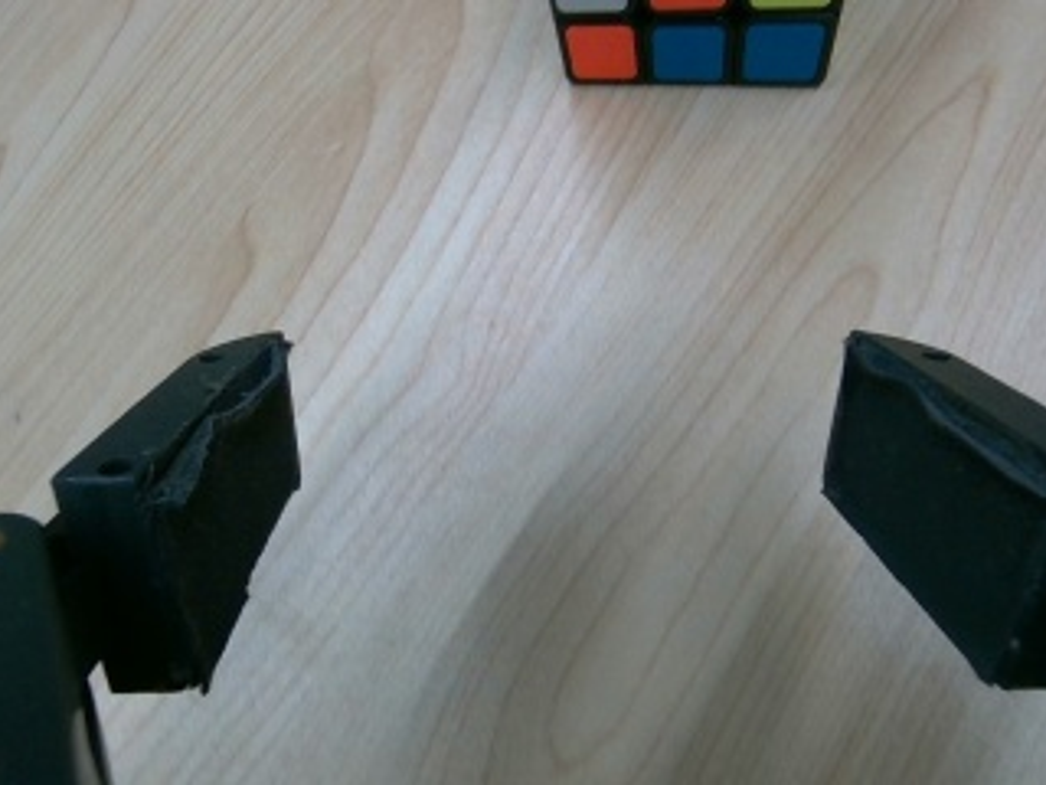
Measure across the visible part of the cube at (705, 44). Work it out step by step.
Real span ≈ 5.6 cm
Edge pixels: (560, 44), (831, 44)
Span in pixels = 831 − 560 = 271 px
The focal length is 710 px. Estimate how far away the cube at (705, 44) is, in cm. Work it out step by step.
Depth = focal length × real span ÷ span in pixels = 710 × 5.6 ÷ 271 = 14.7 cm
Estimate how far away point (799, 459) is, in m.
0.125
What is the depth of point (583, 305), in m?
0.146
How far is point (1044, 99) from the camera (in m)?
0.137
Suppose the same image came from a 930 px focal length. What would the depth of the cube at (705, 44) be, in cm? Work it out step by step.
Depth = focal length × real span ÷ span in pixels = 930 × 5.6 ÷ 271 = 19.2 cm
